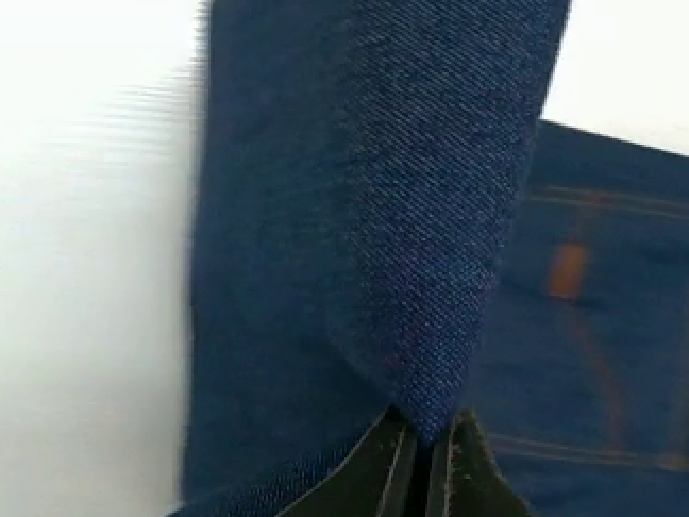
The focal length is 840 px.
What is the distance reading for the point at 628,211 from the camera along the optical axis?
1.450ft

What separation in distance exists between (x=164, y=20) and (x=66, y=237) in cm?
10.9

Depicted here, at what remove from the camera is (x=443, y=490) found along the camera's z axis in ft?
0.323

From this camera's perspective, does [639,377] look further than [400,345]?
Yes

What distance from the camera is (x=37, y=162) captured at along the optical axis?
0.402m

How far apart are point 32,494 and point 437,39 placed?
34.5 cm

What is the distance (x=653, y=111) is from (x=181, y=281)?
0.264 m

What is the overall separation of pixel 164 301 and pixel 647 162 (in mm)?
261

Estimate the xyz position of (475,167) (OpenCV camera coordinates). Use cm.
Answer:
(2.3, -1.6, 14.3)

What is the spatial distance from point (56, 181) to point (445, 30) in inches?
11.62

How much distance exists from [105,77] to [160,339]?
0.402 ft

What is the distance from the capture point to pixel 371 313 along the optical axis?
5.75 inches

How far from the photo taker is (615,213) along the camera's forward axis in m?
0.440

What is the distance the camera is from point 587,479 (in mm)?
446

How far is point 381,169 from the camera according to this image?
0.149 meters

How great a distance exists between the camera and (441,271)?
5.56 inches

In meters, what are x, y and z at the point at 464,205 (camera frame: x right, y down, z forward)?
(0.021, -0.009, 0.143)

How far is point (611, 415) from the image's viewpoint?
448mm

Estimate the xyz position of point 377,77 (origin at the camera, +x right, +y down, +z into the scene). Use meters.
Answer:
(0.006, -0.032, 0.152)

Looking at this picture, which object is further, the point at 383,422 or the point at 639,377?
the point at 639,377

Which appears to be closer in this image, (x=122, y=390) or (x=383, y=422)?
(x=383, y=422)
